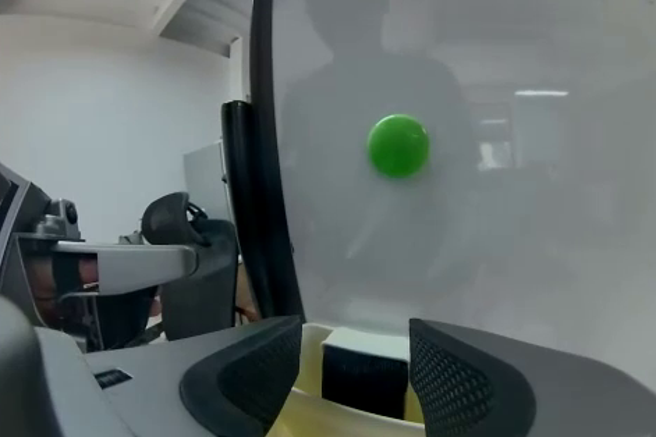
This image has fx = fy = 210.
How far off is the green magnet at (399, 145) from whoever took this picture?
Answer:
roughly 10.4 cm
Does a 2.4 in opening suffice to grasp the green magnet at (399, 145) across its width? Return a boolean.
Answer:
true
